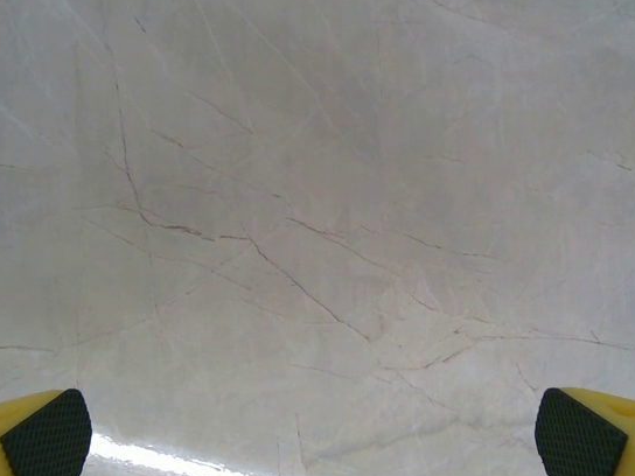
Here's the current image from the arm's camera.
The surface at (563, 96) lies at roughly 19.6 centimeters from the camera.
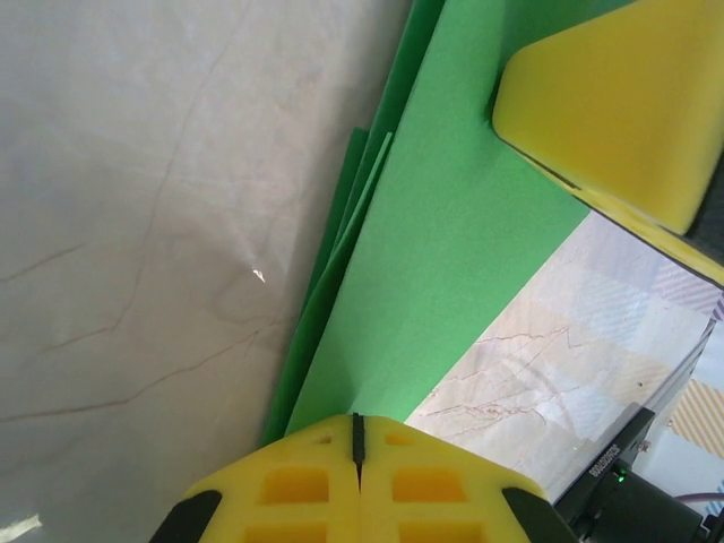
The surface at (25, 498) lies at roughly 5.8 centimeters from the camera.
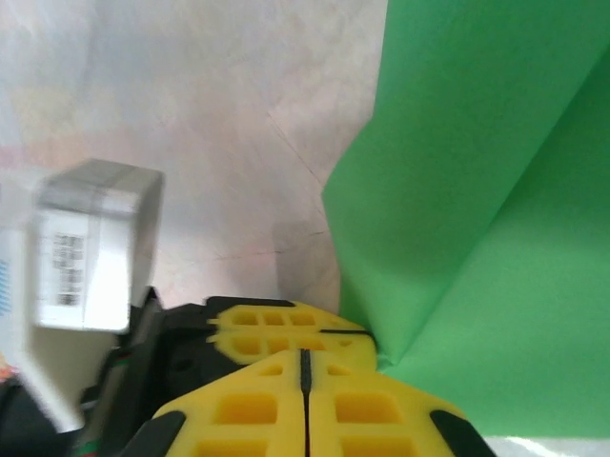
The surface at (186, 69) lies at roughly 17.5 centimeters from the camera.
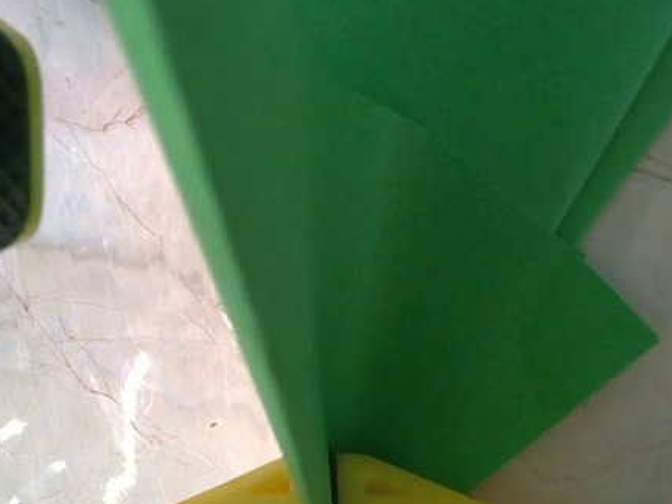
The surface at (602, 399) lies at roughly 6.9 centimeters from the camera.
